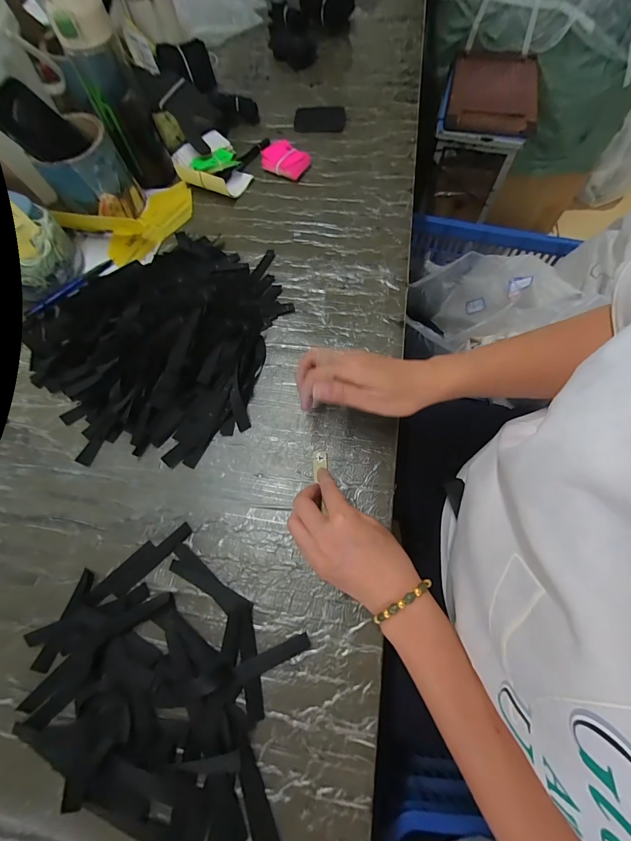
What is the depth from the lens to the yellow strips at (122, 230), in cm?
50.7
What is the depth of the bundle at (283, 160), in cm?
56.0
